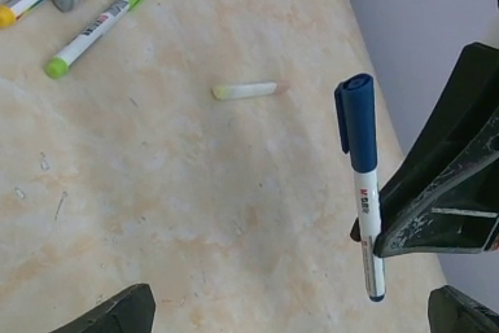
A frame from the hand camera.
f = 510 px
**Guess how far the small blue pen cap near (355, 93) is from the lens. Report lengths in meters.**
0.181

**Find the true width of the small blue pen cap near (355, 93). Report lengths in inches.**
0.5

